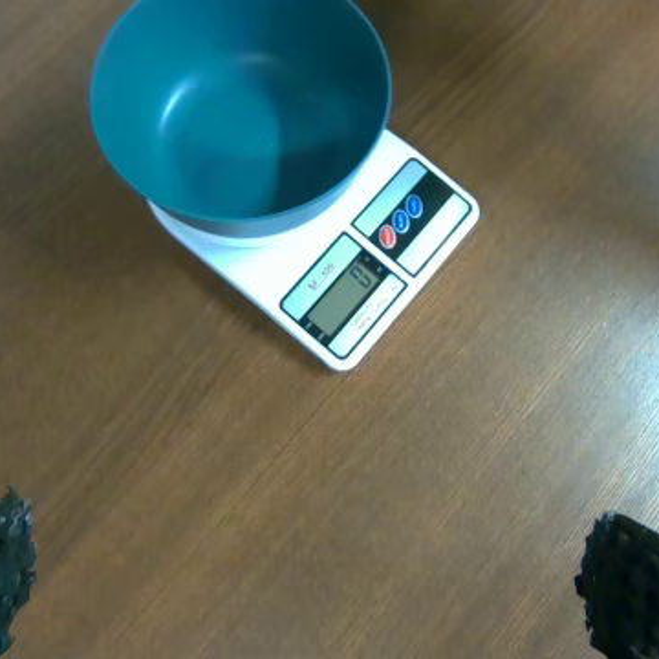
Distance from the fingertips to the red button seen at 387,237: 32.1 centimeters.
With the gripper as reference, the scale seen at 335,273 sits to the right.
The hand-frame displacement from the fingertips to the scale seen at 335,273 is 1.2 centimeters right, 6.6 centimeters down and 29.6 centimeters forward.
